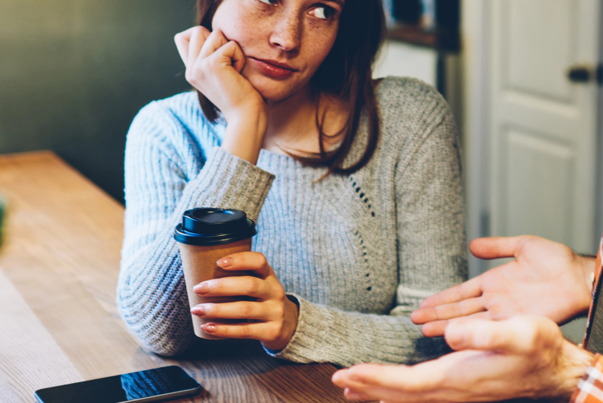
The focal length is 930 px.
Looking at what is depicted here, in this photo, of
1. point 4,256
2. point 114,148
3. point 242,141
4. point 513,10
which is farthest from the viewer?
point 513,10

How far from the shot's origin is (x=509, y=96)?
3832 mm

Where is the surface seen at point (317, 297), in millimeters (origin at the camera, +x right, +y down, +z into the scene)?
(29, 162, 1580)

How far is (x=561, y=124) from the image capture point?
3504mm

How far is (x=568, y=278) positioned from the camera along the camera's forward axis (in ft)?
4.42

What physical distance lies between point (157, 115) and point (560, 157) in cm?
225

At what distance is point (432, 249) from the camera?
1553 millimetres

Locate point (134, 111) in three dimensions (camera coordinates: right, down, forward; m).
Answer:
(-0.49, -0.27, 2.89)

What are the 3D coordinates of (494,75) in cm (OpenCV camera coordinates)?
(83, -54, 390)

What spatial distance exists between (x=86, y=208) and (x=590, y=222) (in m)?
1.96

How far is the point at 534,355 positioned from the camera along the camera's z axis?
905 millimetres

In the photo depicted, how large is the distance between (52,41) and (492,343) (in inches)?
85.2

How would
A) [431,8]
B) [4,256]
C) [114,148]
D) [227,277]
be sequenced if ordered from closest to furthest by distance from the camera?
[227,277], [4,256], [114,148], [431,8]

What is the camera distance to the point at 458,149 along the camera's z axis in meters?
1.66

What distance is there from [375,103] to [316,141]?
0.41ft

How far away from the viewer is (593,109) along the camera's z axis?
3.32 m

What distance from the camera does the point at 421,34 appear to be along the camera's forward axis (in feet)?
14.9

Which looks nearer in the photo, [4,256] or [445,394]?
[445,394]

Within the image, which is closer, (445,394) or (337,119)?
(445,394)

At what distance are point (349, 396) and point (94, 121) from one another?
2006mm

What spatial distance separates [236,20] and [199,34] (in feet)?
0.22

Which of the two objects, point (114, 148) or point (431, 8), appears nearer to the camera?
point (114, 148)

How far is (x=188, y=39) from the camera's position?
1574 mm
